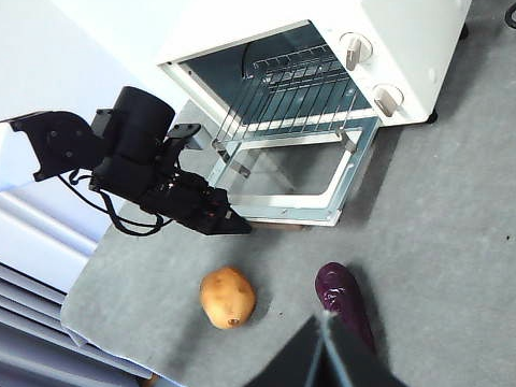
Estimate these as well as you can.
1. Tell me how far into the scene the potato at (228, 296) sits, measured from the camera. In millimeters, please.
Close to 591 mm.
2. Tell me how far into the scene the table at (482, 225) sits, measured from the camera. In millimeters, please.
Close to 499 mm.
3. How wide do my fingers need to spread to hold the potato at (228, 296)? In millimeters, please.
roughly 65 mm
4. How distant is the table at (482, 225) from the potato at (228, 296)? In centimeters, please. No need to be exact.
My estimate is 31 cm.
